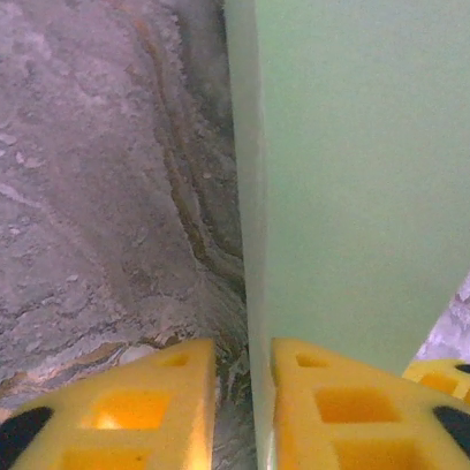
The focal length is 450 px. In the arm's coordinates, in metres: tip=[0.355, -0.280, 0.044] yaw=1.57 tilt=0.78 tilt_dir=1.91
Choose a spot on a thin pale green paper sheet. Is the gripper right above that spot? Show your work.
Thin pale green paper sheet: at (402, 101)
Going straight down, the gripper lands at: (166, 317)
Error right in the image ≈ 0.068 m
Error up in the image ≈ 0.052 m
Image right, in the arm's axes = (cos(yaw), sin(yaw)) = (cos(1.57), sin(1.57)) = (0.001, 1.000)
Image up, in the arm's axes = (-sin(yaw), cos(yaw)) = (-1.000, 0.001)
Move = error right × image right + error up × image up = 0.068 × (0.001, 1.000) + 0.052 × (-1.000, 0.001) = (-0.052, 0.068) m
New position = tip + move = (0.355, -0.280) + (-0.052, 0.068) = (0.303, -0.212) m
Length of the move = √((-0.052)² + 0.068²) = 0.086 m
Lined up (within 0.02 m)? 0.086 ≥ 0.02, so no
